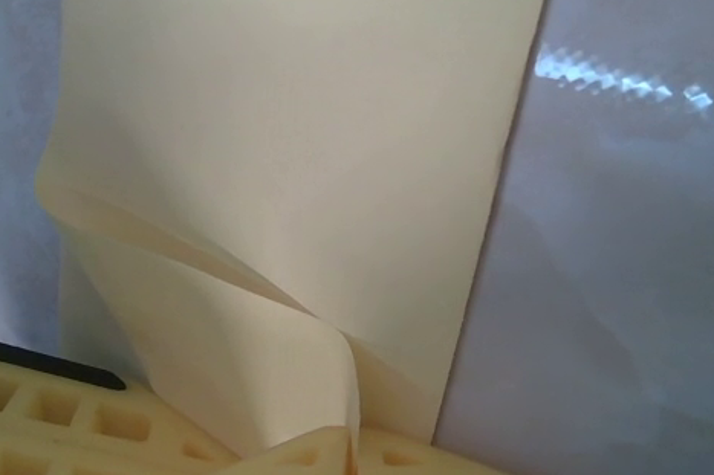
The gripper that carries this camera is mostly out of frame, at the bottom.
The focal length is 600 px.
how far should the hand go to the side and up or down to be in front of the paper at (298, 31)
left by 8 millimetres; up by 61 millimetres
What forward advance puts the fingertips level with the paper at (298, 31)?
19 millimetres
